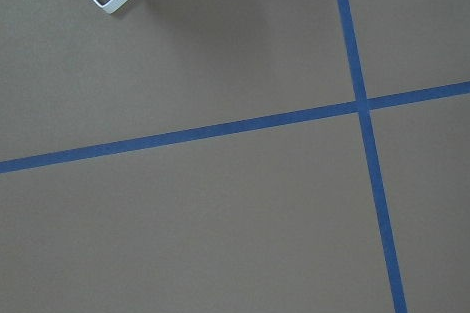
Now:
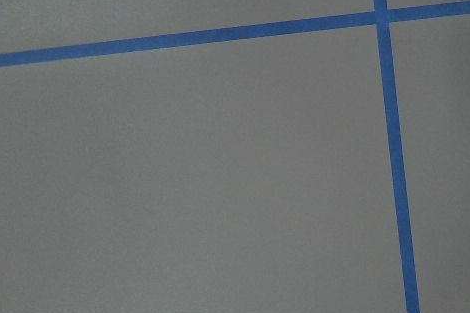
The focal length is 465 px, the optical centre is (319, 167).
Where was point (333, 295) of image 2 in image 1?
out of view
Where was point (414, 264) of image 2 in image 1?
out of view
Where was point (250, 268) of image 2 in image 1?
out of view
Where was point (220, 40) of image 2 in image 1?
[220, 134]
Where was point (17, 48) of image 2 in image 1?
[38, 152]
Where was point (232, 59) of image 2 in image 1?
[231, 150]
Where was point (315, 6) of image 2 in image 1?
[303, 100]
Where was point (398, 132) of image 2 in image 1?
[385, 207]
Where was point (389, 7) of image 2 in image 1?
[368, 97]
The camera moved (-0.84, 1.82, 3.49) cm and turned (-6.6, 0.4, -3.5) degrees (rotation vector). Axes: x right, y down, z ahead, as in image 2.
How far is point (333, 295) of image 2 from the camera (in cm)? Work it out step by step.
In image 1: out of view, so can't triangulate
Estimated depth ~ 35.2 cm
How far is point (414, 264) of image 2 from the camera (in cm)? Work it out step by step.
In image 1: out of view, so can't triangulate
Estimated depth ~ 35.1 cm
